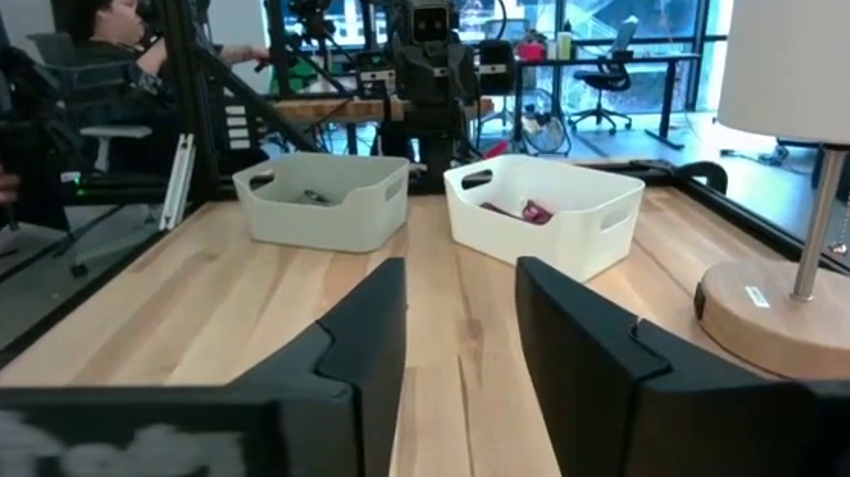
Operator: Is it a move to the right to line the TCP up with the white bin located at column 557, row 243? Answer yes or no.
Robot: Yes.
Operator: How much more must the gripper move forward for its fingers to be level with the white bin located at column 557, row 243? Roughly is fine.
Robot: It's 33 centimetres.
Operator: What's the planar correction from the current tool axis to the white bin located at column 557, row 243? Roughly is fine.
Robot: It's 11 centimetres to the right and 15 centimetres down.
